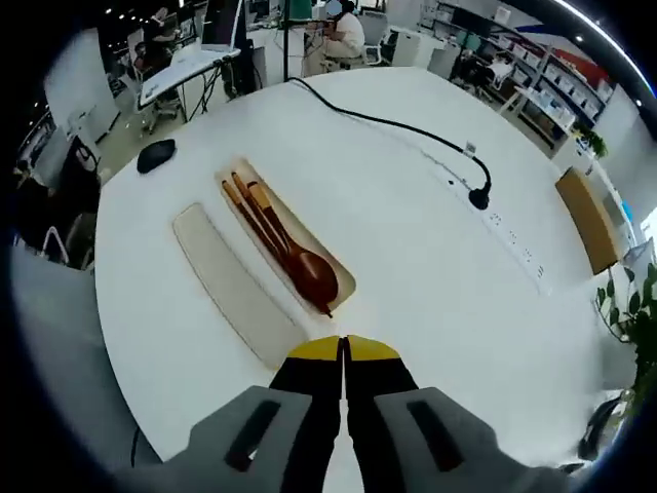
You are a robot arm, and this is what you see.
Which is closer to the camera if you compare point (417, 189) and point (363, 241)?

point (363, 241)

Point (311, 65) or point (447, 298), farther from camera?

point (311, 65)

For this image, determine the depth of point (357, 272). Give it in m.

0.228

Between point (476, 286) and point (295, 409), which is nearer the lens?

point (295, 409)

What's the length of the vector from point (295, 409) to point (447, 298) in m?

0.216

